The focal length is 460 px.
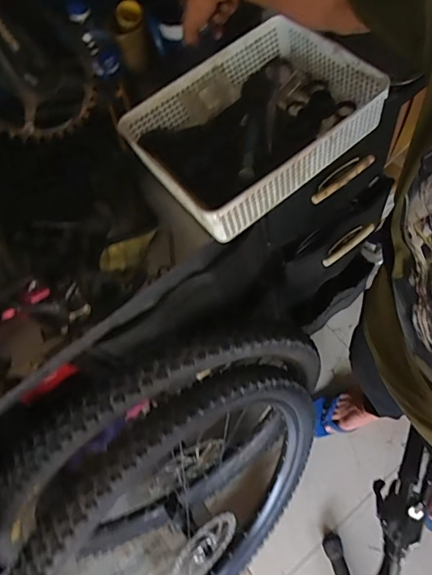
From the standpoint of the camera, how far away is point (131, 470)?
72.8cm

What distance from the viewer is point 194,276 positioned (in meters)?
0.70

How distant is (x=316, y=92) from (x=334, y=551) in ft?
3.68

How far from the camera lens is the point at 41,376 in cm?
62.8

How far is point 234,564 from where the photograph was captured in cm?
120.2

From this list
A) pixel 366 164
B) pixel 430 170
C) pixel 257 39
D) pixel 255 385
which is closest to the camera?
pixel 430 170

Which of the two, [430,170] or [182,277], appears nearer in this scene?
[430,170]

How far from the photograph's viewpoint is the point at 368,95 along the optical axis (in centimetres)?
63.9

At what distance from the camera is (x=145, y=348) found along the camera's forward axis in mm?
818

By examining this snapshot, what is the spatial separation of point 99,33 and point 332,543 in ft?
4.21

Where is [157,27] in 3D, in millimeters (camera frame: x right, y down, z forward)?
(-96, -427, 724)

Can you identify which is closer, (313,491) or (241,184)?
(241,184)

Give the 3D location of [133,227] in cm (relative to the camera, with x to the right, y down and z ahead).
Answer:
(-11.5, -8.6, 65.2)

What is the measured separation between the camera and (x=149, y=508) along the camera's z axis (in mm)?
1238

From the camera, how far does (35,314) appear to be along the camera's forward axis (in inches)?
25.02

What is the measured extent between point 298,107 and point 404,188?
16.06 inches

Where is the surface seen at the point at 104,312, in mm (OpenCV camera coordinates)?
(-153, 33, 657)

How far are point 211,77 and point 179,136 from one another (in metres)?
0.11

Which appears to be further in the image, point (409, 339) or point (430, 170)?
point (409, 339)

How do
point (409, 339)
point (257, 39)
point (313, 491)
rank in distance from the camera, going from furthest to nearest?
point (313, 491), point (257, 39), point (409, 339)

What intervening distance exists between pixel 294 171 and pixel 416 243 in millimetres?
268

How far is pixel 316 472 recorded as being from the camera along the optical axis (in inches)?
50.85

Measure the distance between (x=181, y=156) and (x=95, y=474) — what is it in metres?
0.49
